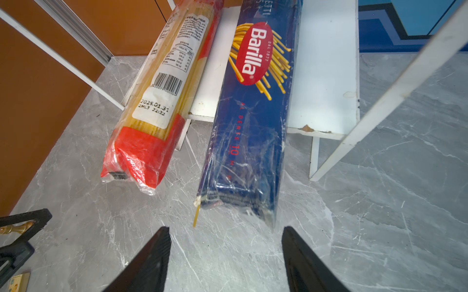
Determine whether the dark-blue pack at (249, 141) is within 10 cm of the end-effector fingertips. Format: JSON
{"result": true}
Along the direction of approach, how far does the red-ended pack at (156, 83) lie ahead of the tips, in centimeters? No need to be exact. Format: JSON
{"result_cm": 12}
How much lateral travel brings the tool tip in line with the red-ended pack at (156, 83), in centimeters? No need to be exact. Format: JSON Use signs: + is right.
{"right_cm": -7}
